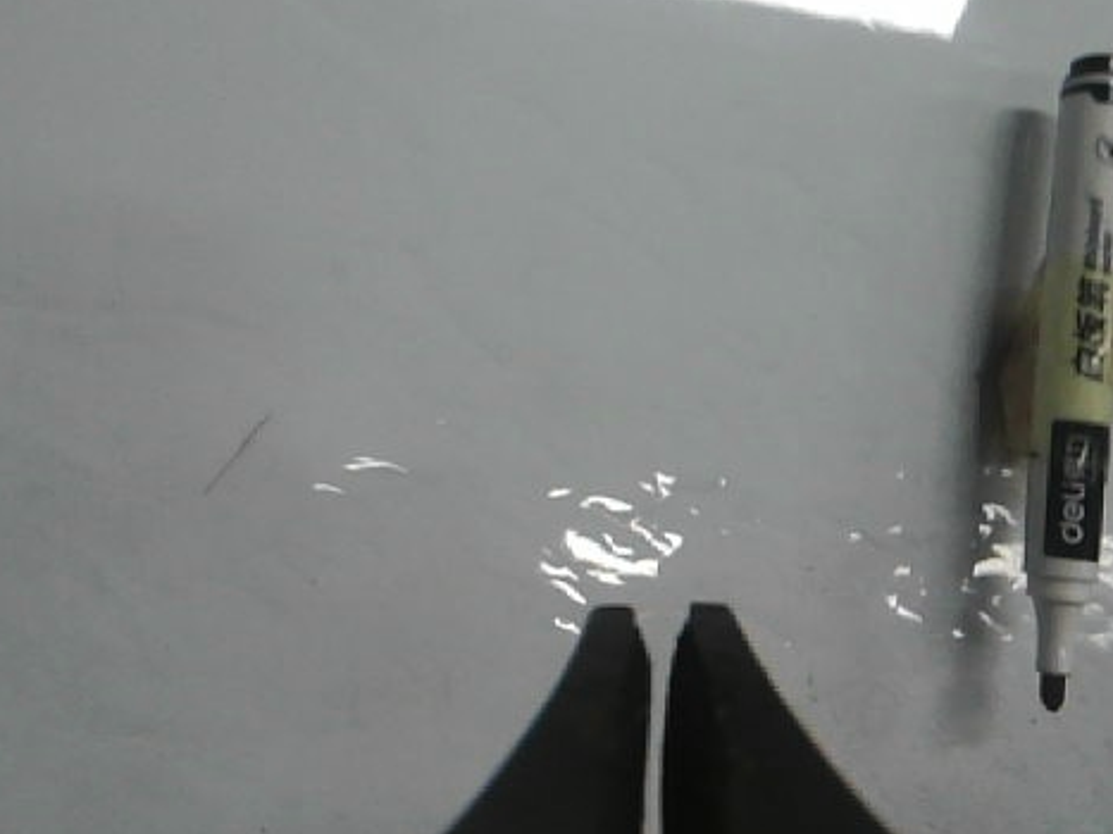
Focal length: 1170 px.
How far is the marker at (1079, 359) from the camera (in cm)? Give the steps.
True size ≈ 13.6 cm
Edge pixels: (1055, 711), (1100, 55)
Size in pixels = √((1100 − 1055)² + (711 − 55)²) = 658 px
Depth = focal length × true size / size in pixels = 1170 × 13.6 / 658 = 24.2 cm
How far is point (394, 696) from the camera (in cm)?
21.6
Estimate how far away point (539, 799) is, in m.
0.079
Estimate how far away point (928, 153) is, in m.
0.260
